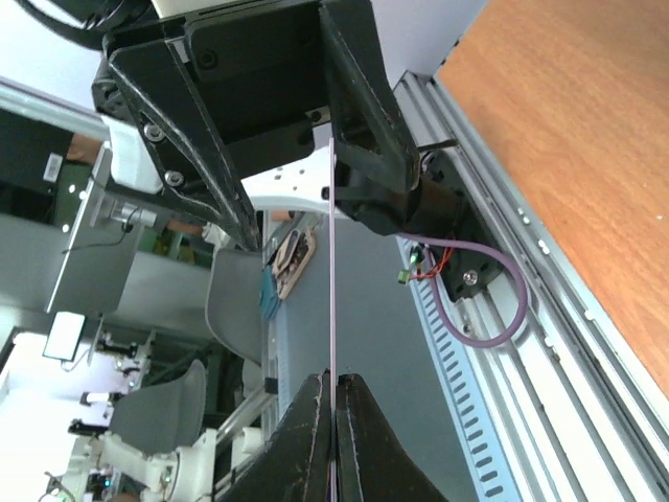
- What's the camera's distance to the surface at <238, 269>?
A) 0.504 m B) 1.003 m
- B) 1.003 m
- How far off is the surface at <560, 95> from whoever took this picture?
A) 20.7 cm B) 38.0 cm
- B) 38.0 cm
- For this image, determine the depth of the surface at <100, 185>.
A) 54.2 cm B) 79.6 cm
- B) 79.6 cm
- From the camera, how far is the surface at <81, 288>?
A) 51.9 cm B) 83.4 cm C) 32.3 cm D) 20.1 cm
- B) 83.4 cm
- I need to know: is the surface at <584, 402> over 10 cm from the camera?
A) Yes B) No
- A) Yes
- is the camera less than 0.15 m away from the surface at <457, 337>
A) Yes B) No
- B) No
